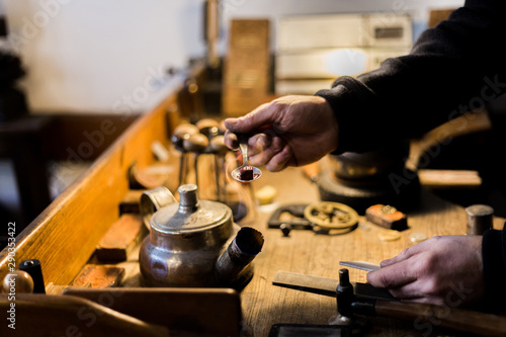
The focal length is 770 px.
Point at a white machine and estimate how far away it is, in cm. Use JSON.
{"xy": [335, 48], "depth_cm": 183.8}
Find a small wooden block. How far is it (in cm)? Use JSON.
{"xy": [99, 276], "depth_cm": 108.9}
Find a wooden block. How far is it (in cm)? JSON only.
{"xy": [449, 178], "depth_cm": 141.7}
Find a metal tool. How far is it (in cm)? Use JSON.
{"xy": [326, 285], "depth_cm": 103.8}
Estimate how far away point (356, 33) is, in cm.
183.1
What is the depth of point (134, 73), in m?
2.207
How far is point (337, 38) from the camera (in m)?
1.841
